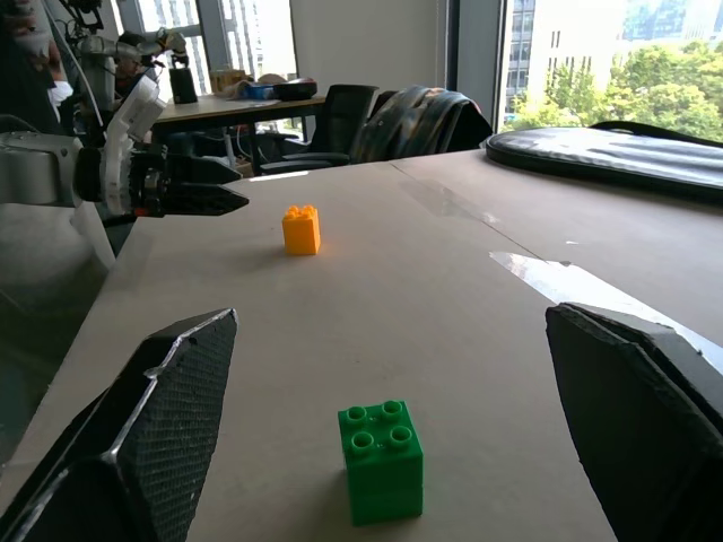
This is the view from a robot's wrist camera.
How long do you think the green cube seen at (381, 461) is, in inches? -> Looks like 1.9 inches.
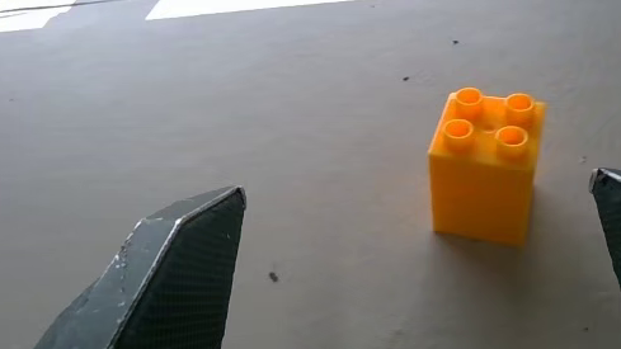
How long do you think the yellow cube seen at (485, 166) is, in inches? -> Looks like 1.7 inches.
